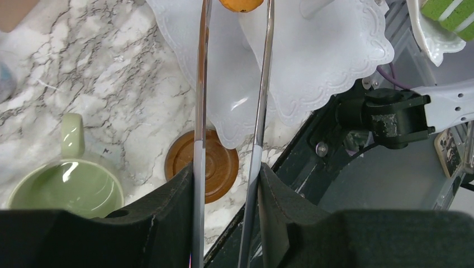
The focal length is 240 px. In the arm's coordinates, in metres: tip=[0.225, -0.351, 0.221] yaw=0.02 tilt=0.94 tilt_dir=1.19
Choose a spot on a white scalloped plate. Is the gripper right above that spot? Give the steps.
White scalloped plate: pixel (438, 42)
Where the gripper would land: (163, 146)
Offset right in the image ≈ 0.106 m
Offset up in the image ≈ 0.074 m
Image right, in the arm's axes = (cos(yaw), sin(yaw)) = (cos(0.02), sin(0.02)) = (1.000, 0.020)
Image up, in the arm's axes = (-sin(yaw), cos(yaw)) = (-0.020, 1.000)
Move = offset right × image right + offset up × image up = 0.106 × (1.000, 0.020) + 0.074 × (-0.020, 1.000) = (0.105, 0.076) m
Target = tip + move = (0.225, -0.351) + (0.105, 0.076) = (0.330, -0.275) m
Distance to move = √(0.105² + 0.076²) = 0.130 m
Lined up (within 0.02 m)? 0.130 ≥ 0.02, so no
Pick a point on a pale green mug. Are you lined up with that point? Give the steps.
Pale green mug: pixel (73, 184)
Where the gripper would land: (163, 146)
Offset right in the image ≈ -0.102 m
Offset up in the image ≈ -0.038 m
Image right, in the arm's axes = (cos(yaw), sin(yaw)) = (cos(0.02), sin(0.02)) = (1.000, 0.020)
Image up, in the arm's axes = (-sin(yaw), cos(yaw)) = (-0.020, 1.000)
Move = offset right × image right + offset up × image up = -0.102 × (1.000, 0.020) + (-0.038) × (-0.020, 1.000) = (-0.101, -0.040) m
Target = tip + move = (0.225, -0.351) + (-0.101, -0.040) = (0.124, -0.391) m
Distance to move = √((-0.101)² + (-0.040)²) = 0.109 m
Lined up (within 0.02 m)? 0.109 ≥ 0.02, so no
